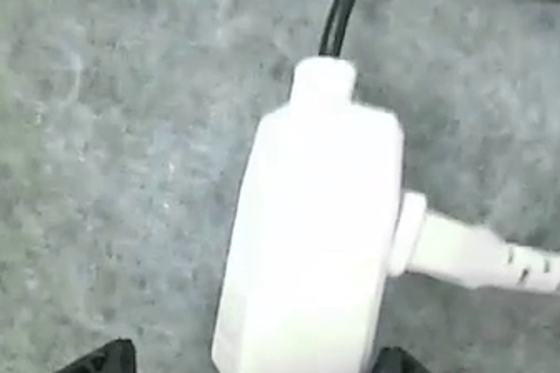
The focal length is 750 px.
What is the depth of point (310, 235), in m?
0.119
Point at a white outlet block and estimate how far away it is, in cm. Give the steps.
Position in the image: (310, 265)
Edge pixels: (236, 221), (388, 250)
Span in the image = sqrt((388 - 236)^2 + (250 - 221)^2) = 155 px
Actual span ≈ 2.6 cm
Depth = focal length * actual span / span in the image = 750 * 2.6 / 155 = 12.6 cm
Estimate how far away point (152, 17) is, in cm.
14.4
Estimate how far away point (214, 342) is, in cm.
13.7
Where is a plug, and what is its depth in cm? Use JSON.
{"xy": [477, 252], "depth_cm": 12.8}
